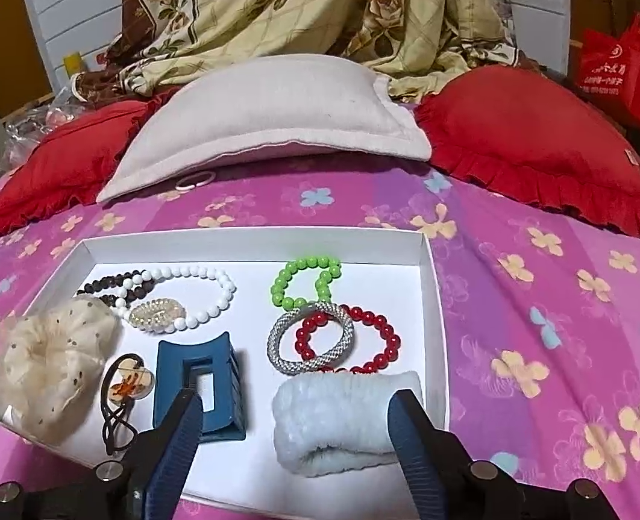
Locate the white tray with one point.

<430, 297>

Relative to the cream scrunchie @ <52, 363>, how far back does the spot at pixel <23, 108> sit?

The spot at pixel <23, 108> is 79.8 cm farther back.

